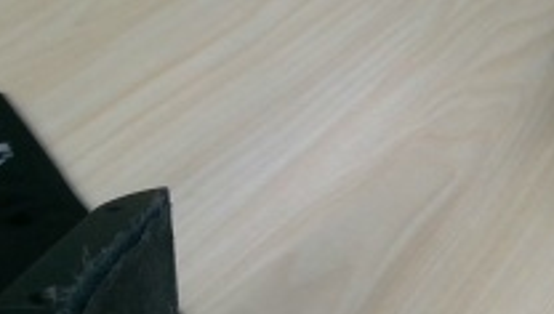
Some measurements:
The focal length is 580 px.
**Question:** What's the range from the camera to the spot at [43, 78]?
**Answer:** The depth is 28.9 cm.

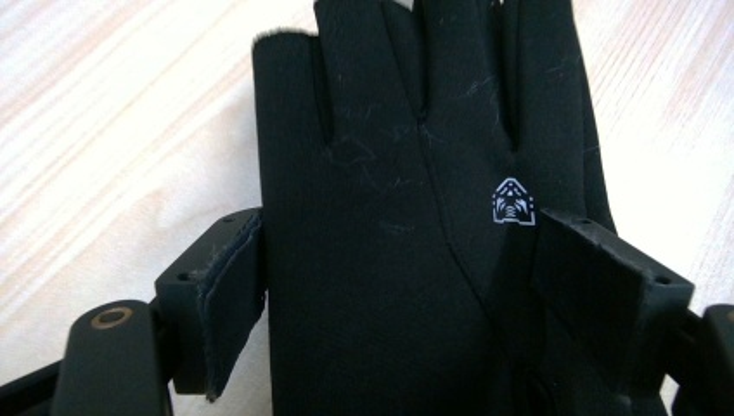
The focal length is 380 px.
**Question:** What's the range from the camera to the spot at [513, 234]?
**Answer:** The depth is 9.7 cm.

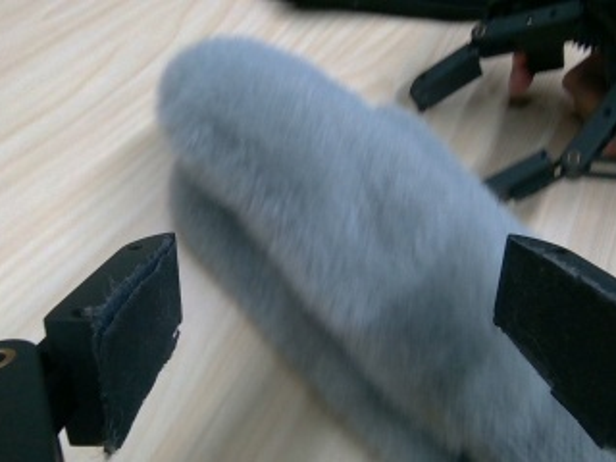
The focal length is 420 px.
**Question:** What's the range from the camera to the spot at [443, 110]?
**Answer:** The depth is 25.8 cm.

